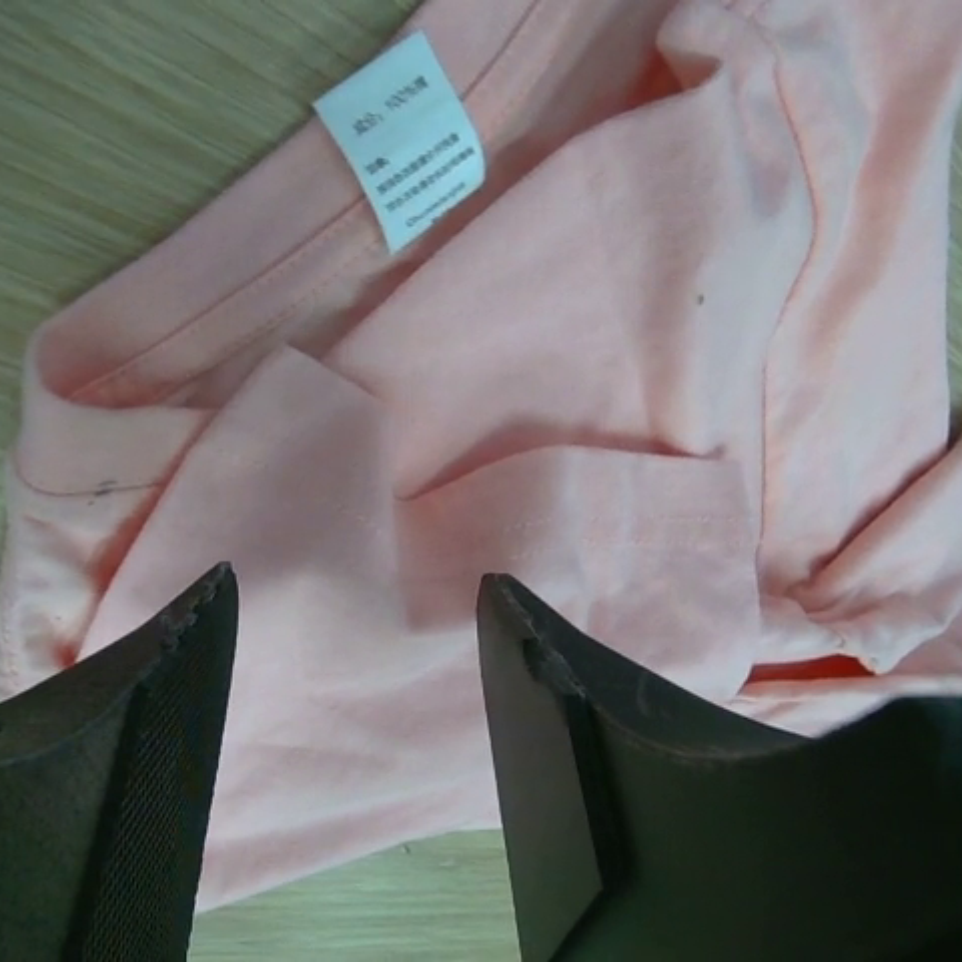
[request] Determine the left-right offset of the pink cloth @ (644,389) from the fingertips. No need to be exact.
[reply] right: 7 centimeters
[request] Is the gap between the fingertips and the white care label @ (399,121) smaller than 20 centimeters?
[reply] yes
[request] How far in front of the end effector tip, along its axis, is the pink cloth @ (644,389)? No need to be exact.
[reply] about 7 centimeters
